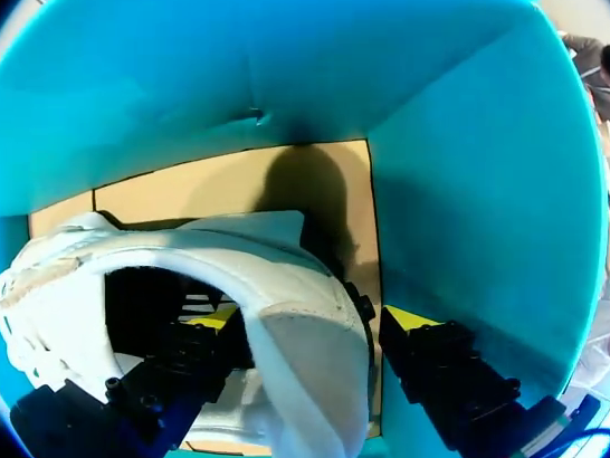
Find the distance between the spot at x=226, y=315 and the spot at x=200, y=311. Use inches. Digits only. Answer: 1.0
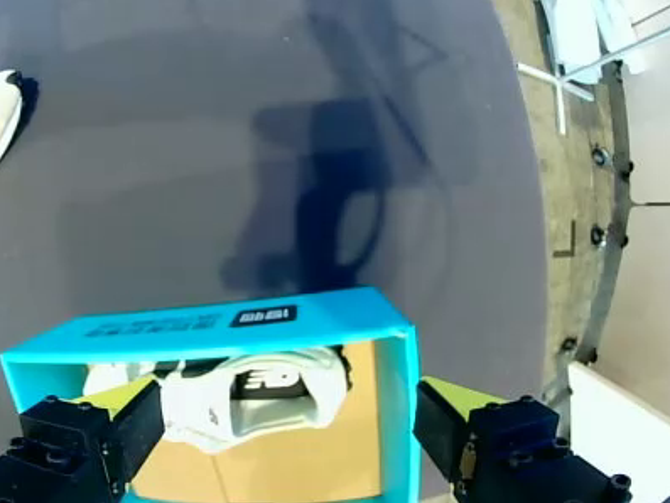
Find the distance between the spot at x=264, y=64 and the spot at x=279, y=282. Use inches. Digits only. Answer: 9.5
